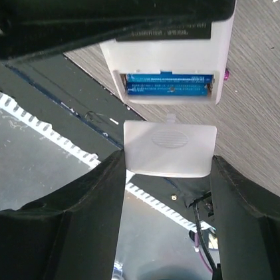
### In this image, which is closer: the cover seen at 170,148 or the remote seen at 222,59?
The remote.

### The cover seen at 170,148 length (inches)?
Roughly 2.0 in.

